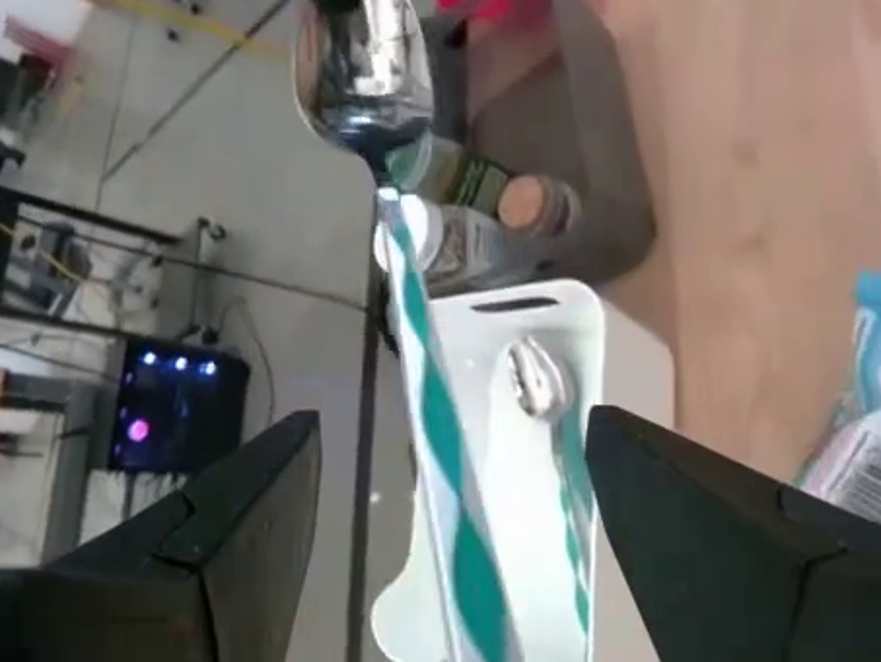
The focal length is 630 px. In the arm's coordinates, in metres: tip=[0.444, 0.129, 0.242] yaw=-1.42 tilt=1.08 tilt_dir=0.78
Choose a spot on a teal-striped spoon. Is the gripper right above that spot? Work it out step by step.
Teal-striped spoon: at (415, 302)
Where the gripper would land: (859, 533)
Offset right in the picture ≈ -0.019 m
Offset up in the picture ≈ 0.035 m
Picture right, in the arm's axes = (cos(yaw), sin(yaw)) = (cos(-1.42), sin(-1.42)) = (0.150, -0.989)
Picture up, in the arm's axes = (-sin(yaw), cos(yaw)) = (0.989, 0.150)
Move = offset right × picture right + offset up × picture up = -0.019 × (0.150, -0.989) + 0.035 × (0.989, 0.150) = (0.032, 0.024) m
Target = tip + move = (0.444, 0.129) + (0.032, 0.024) = (0.476, 0.153) m
Distance to move = √(0.032² + 0.024²) = 0.040 m
Lined up (within 0.02 m)? 0.040 ≥ 0.02, so no
